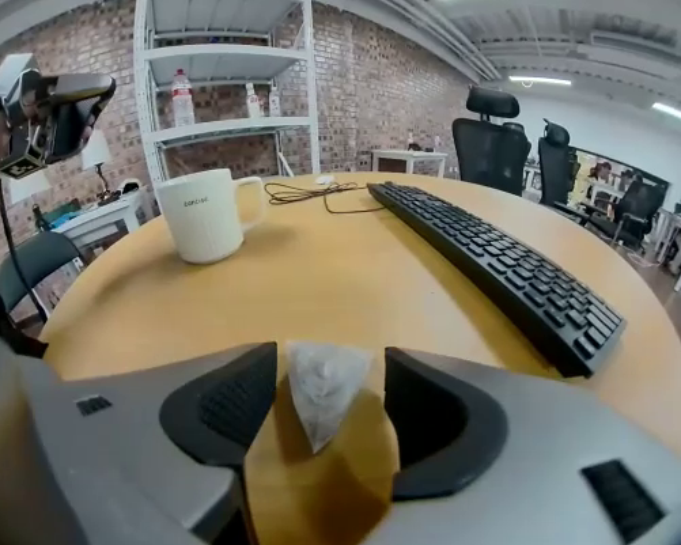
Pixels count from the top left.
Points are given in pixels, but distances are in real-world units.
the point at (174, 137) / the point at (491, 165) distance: 155.2 centimetres
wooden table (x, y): (351, 298)
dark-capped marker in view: no
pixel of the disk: no disk in view
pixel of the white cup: (204, 215)
